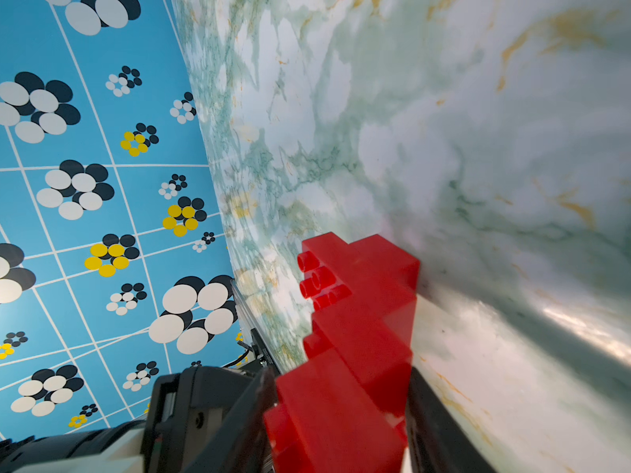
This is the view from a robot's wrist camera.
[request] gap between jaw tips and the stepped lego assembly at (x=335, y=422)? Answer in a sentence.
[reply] Measured from the fingertips, the stepped lego assembly at (x=335, y=422) is 3.5 centimetres away.
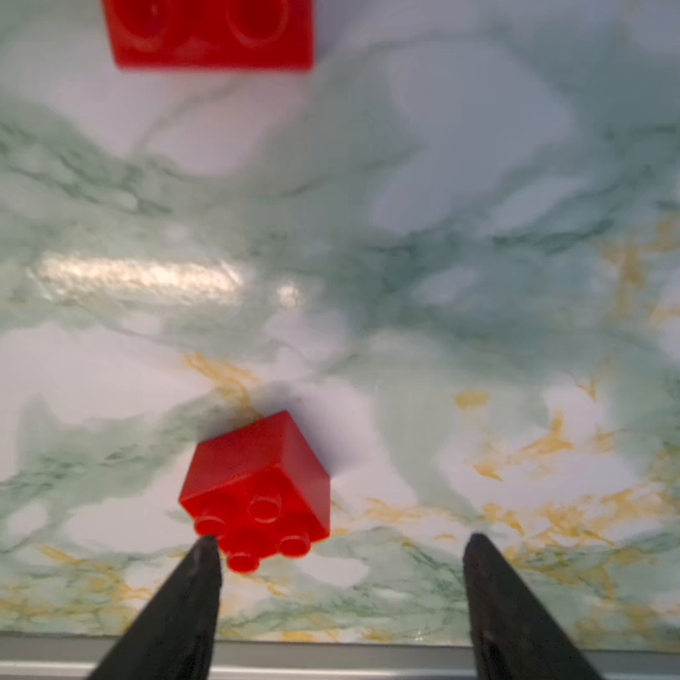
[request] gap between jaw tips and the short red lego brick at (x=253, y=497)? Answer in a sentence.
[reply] Measured from the fingertips, the short red lego brick at (x=253, y=497) is 2.7 centimetres away.
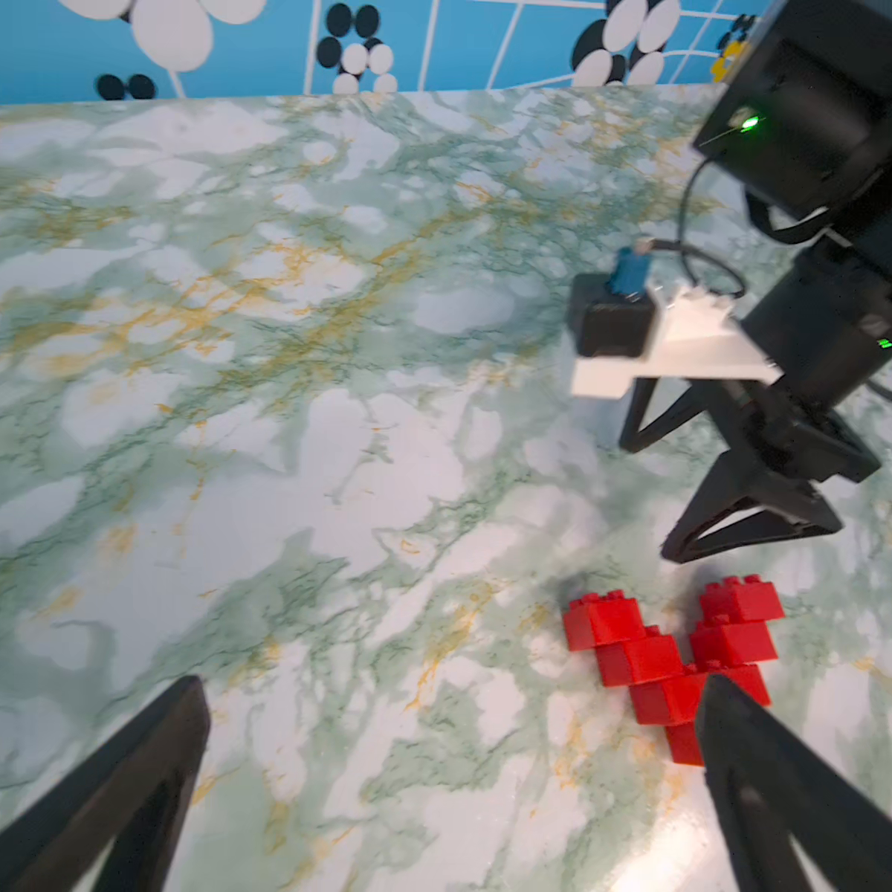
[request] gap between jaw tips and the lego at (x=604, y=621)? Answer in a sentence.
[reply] Measured from the fingertips, the lego at (x=604, y=621) is 19.8 centimetres away.
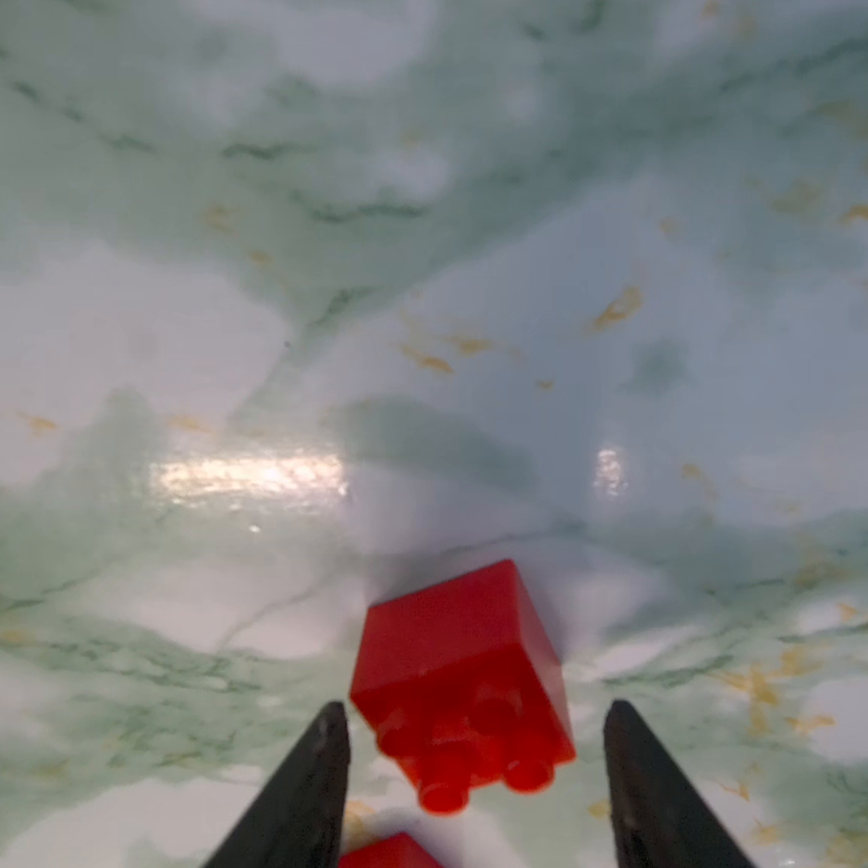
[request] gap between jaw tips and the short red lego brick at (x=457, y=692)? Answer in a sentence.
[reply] Measured from the fingertips, the short red lego brick at (x=457, y=692) is 1.5 centimetres away.
